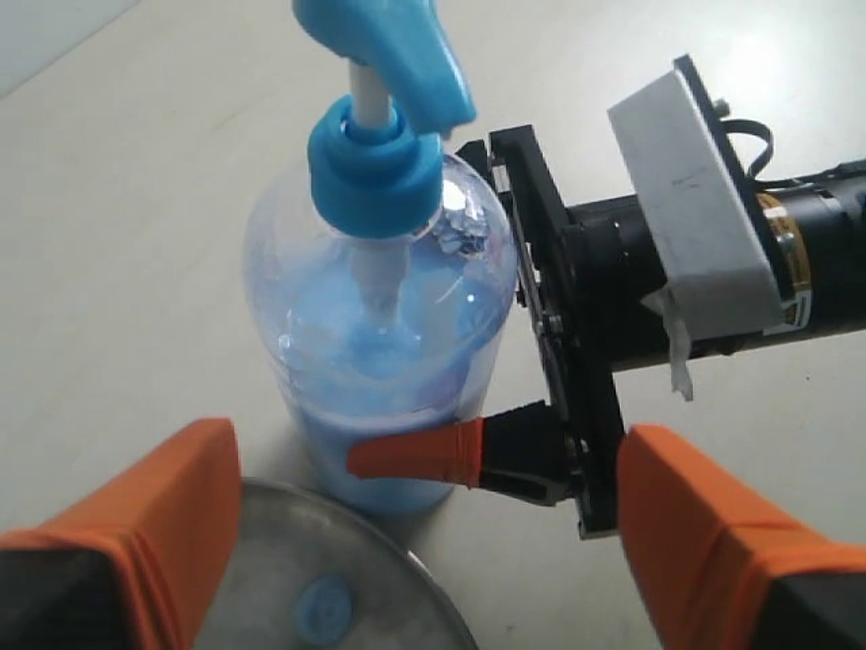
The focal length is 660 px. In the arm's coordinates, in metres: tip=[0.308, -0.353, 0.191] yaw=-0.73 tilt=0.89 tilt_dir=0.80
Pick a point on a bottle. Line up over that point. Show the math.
Bottle: at (338, 308)
Where the gripper would land: (407, 605)
Gap right in the picture: about -0.023 m
Gap up in the picture: about 0.047 m
Picture right, in the arm's axes = (cos(yaw), sin(yaw)) = (cos(-0.73), sin(-0.73)) = (0.745, -0.667)
Picture up, in the arm's axes = (-sin(yaw), cos(yaw)) = (0.667, 0.745)
Move = gap right * picture right + gap up * picture up = -0.023 * (0.745, -0.667) + 0.047 * (0.667, 0.745) = (0.014, 0.050) m
New position = tip + move = (0.308, -0.353) + (0.014, 0.050) = (0.322, -0.303) m
Distance to move = sqrt(0.014^2 + 0.050^2) = 0.052 m
Lined up before the move (within 0.02 m)? 0.052 >= 0.02, so no
